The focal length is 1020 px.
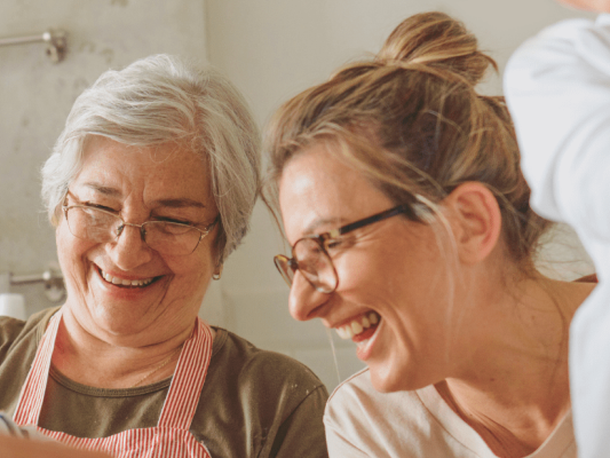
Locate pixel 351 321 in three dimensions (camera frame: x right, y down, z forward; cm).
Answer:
(5, 11, 128)

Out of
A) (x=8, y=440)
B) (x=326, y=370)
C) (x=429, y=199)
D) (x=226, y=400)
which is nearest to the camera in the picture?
(x=8, y=440)

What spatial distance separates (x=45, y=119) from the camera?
2763 mm

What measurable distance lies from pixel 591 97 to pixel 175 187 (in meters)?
0.85

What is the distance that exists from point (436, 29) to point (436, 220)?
31 centimetres

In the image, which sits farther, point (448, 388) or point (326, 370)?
point (326, 370)

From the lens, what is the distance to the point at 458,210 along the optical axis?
4.15 ft

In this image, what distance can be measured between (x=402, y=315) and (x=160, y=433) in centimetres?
42

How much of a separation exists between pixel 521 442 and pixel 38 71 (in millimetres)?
1927

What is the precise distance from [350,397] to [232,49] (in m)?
1.60

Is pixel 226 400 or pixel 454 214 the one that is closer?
pixel 454 214

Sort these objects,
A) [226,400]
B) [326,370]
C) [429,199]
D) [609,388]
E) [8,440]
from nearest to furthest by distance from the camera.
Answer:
[8,440] < [609,388] < [429,199] < [226,400] < [326,370]

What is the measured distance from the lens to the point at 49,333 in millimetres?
1596

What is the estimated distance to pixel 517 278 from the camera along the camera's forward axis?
132 cm

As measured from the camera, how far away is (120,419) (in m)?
1.51

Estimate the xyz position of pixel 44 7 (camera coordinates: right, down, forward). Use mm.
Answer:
(-726, -622, 2810)

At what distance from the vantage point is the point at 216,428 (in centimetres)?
146

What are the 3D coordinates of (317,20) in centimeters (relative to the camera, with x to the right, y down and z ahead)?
(3, -54, 275)

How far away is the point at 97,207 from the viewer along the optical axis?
59.4 inches

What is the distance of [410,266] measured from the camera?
124 centimetres

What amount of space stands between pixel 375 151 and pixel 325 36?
1.54 m

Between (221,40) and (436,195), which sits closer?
(436,195)

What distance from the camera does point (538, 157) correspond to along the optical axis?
782mm
